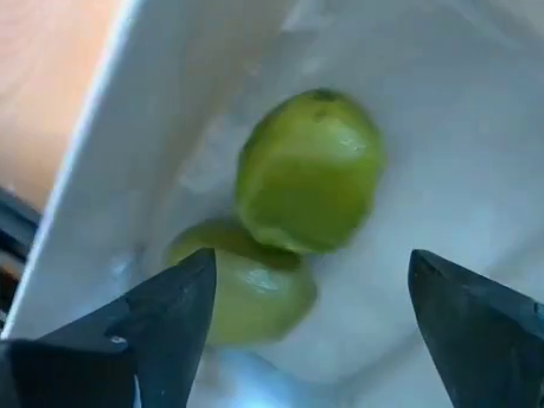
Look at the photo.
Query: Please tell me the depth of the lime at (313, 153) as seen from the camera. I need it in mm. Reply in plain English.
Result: About 126 millimeters.
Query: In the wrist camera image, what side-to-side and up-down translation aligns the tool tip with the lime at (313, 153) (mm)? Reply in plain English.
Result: 6 millimeters to the right and 26 millimeters up.
